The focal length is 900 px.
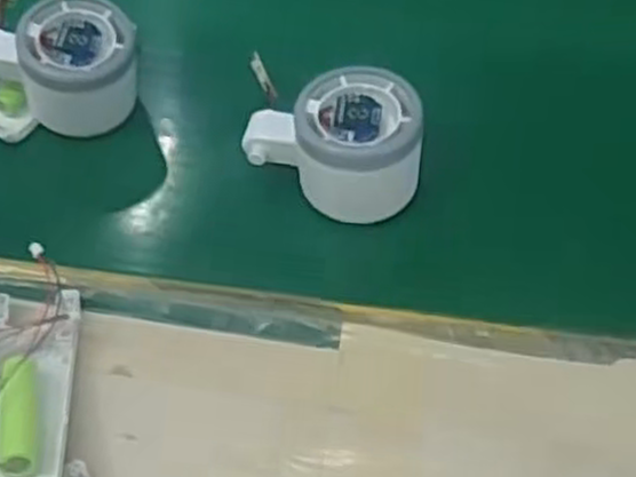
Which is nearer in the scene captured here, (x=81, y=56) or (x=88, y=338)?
(x=88, y=338)

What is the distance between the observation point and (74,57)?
17.60 inches

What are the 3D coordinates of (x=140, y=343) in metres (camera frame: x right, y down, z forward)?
(-0.076, 0.045, 0.384)

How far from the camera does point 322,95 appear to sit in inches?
16.55

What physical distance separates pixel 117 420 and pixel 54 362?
0.114 ft

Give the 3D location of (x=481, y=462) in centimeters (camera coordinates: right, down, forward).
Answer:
(6.2, 8.5, 34.8)

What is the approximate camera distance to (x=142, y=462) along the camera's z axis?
35.2cm

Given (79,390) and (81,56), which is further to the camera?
(81,56)

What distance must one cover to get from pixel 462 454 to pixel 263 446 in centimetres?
7.7

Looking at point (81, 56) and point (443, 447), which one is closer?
point (443, 447)

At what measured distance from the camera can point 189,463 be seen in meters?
0.353

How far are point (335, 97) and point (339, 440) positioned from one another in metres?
0.160

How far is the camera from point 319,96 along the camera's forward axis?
42.0cm

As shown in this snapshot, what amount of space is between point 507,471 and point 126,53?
10.55 inches

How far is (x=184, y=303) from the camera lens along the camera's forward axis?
39.3 centimetres

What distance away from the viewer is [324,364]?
37.6 centimetres

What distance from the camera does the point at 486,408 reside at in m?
0.361

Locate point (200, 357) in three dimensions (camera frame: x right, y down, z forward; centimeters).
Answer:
(-5.0, 5.0, 38.1)

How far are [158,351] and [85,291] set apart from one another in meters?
0.046

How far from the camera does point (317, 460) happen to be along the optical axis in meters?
0.348
